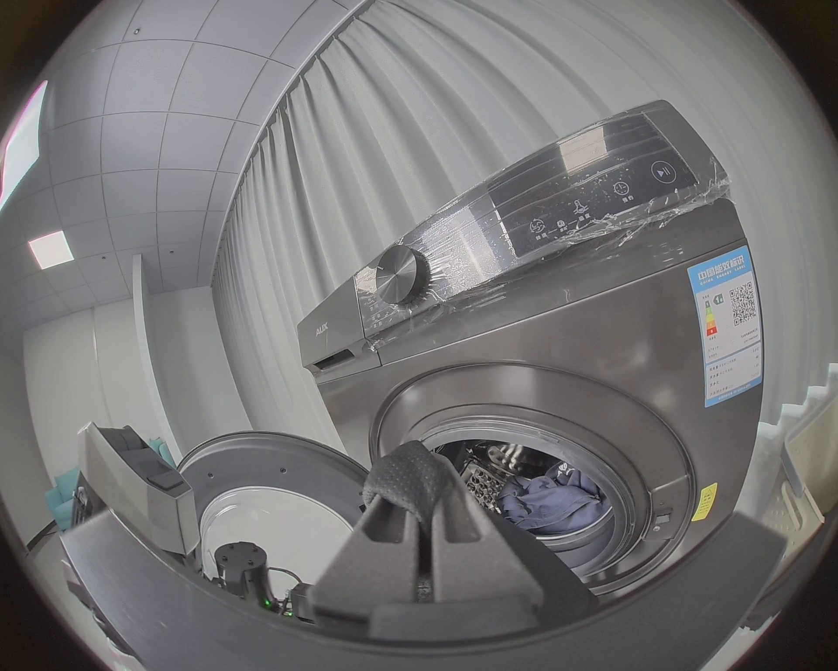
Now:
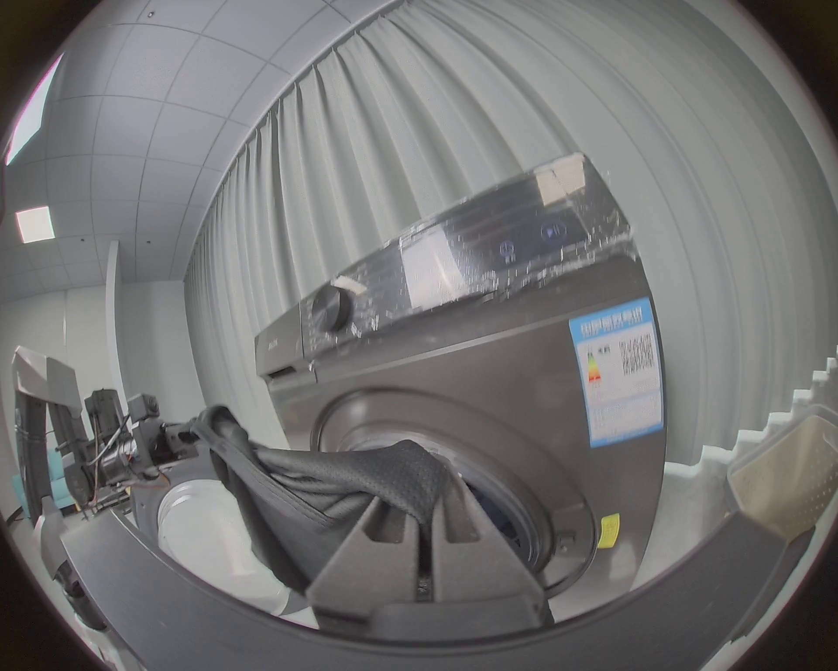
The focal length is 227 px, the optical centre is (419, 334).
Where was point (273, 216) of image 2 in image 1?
[297, 208]
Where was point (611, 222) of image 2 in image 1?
[711, 167]
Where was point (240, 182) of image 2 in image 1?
[258, 181]
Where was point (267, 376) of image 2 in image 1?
[315, 366]
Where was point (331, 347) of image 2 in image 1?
[402, 321]
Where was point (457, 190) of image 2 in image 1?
[491, 159]
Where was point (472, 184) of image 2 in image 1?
[506, 152]
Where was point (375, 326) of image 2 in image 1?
[463, 289]
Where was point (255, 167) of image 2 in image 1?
[272, 164]
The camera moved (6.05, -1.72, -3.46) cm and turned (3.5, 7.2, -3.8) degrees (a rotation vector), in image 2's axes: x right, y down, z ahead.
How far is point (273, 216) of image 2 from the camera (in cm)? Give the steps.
Same point in image 1: (297, 208)
Lens distortion: too large to triangulate
Depth ~ 113.6 cm
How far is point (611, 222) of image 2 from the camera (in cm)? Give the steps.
Same point in image 1: (711, 167)
Lens distortion: too large to triangulate
Depth ~ 12.0 cm
